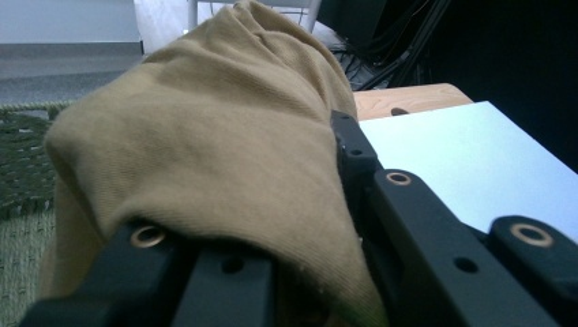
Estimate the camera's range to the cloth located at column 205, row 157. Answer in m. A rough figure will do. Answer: 0.07
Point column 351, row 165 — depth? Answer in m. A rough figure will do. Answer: 0.09
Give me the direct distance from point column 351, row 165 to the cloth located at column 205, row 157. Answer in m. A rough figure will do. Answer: 0.04
